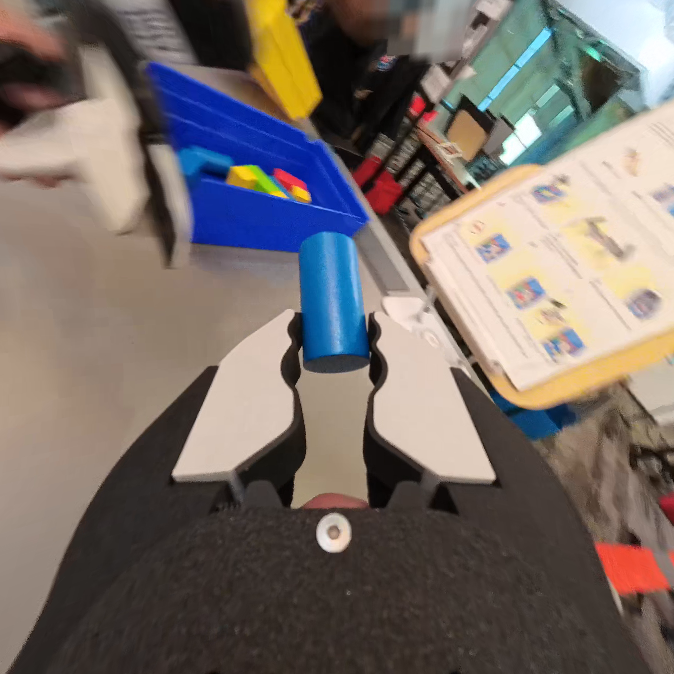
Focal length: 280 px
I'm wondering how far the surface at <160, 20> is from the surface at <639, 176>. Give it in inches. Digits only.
22.9
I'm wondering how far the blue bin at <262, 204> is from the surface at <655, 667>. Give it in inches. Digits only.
114.9
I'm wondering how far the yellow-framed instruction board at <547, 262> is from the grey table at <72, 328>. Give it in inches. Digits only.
22.5
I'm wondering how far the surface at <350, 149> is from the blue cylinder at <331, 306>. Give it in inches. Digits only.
55.3
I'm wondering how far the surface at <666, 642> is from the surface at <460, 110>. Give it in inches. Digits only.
153.3
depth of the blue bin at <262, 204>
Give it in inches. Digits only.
13.8
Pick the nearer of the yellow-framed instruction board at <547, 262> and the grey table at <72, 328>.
grey table
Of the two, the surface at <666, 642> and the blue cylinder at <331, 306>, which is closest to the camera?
blue cylinder at <331, 306>
